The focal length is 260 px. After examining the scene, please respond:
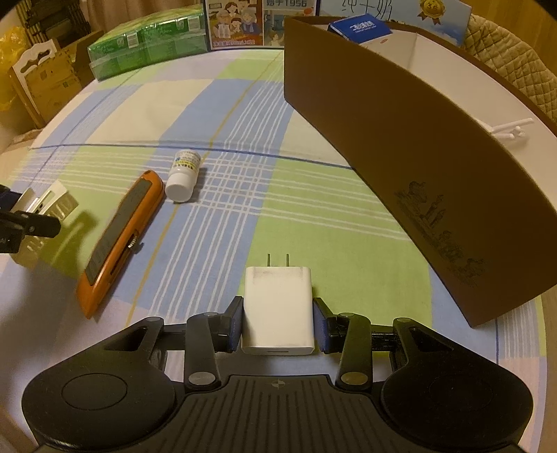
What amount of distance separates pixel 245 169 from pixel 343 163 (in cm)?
9.8

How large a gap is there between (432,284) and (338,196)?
112 mm

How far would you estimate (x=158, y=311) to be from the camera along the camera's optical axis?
0.556ft

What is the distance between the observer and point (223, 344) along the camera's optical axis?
3.64 inches

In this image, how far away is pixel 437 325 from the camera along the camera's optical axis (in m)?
0.160

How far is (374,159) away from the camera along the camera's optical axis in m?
0.207

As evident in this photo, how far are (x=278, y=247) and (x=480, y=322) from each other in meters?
0.171

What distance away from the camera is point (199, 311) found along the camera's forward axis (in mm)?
172

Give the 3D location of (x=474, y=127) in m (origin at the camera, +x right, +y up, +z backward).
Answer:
(0.111, 0.064, -0.104)

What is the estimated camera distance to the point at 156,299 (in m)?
0.174

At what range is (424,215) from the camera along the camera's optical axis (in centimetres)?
17.7

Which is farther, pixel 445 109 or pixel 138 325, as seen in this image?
pixel 445 109

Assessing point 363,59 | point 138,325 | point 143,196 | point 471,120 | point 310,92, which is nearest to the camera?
point 138,325

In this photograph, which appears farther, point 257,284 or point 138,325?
point 257,284

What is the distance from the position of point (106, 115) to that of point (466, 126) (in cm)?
45.5

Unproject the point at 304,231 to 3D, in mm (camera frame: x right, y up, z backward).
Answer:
(23, 8, -207)

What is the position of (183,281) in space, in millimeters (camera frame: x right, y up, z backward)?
(-68, -29, -183)

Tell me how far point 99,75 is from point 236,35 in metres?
0.313

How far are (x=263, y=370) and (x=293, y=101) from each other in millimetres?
292

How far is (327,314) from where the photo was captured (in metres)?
0.108

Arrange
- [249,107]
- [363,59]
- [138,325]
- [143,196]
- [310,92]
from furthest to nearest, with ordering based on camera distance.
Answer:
[249,107] > [310,92] > [143,196] > [363,59] > [138,325]

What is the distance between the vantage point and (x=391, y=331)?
0.085m

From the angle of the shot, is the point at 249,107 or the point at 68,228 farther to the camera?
the point at 249,107
